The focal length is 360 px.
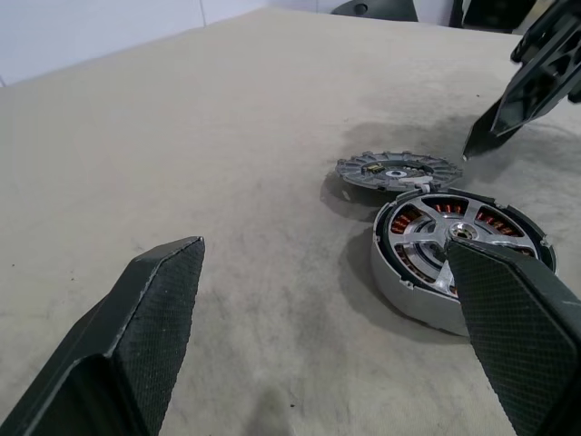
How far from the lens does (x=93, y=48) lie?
53.7 centimetres

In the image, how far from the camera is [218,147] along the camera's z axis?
0.327 metres

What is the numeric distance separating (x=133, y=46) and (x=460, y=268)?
0.654 meters

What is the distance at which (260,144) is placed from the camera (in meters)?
0.325

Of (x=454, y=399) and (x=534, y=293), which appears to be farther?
(x=454, y=399)

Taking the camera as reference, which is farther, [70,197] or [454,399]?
[70,197]

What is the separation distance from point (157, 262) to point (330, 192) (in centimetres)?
20.2

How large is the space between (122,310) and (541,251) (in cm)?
18.8

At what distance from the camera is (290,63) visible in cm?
48.6

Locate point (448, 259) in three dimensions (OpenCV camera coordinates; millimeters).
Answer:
(47, 12, 104)

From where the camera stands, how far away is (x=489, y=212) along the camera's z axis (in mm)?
202

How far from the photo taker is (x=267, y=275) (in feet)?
0.693

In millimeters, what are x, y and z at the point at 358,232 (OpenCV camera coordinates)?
(44, 8, 232)

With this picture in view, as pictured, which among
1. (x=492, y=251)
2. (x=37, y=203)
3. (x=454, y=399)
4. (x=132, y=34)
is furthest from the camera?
(x=132, y=34)

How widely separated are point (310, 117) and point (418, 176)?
15.9 centimetres

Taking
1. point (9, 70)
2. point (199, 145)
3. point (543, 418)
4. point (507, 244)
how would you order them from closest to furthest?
point (543, 418) → point (507, 244) → point (199, 145) → point (9, 70)

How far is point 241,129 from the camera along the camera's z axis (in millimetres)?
350

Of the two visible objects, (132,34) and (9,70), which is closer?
(9,70)

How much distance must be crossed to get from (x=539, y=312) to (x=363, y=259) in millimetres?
152

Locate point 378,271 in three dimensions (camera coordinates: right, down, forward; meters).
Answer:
(0.046, 0.027, 0.190)

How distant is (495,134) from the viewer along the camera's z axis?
20.8 cm

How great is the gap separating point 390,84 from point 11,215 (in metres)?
0.395

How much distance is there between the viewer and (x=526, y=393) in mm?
68
